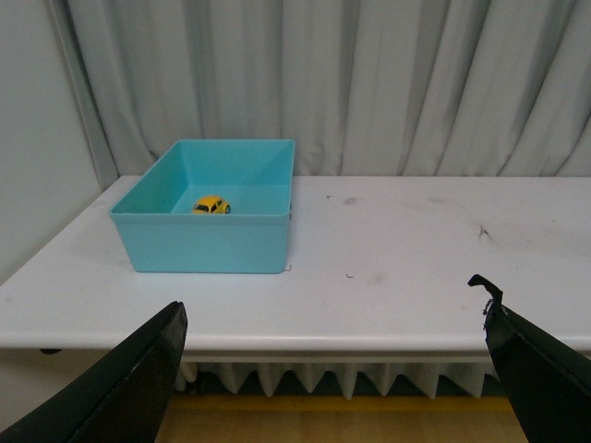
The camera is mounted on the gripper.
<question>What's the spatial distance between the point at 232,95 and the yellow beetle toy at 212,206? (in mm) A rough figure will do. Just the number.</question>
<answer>223</answer>
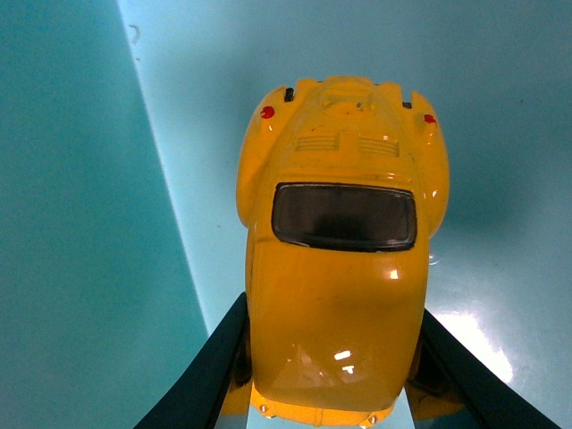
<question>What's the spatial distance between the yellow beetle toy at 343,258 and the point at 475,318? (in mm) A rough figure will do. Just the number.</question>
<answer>94</answer>
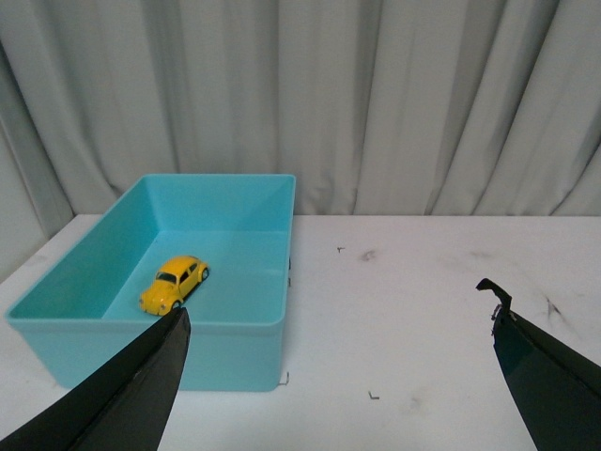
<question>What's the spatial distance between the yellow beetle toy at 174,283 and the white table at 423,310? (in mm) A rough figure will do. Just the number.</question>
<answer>310</answer>
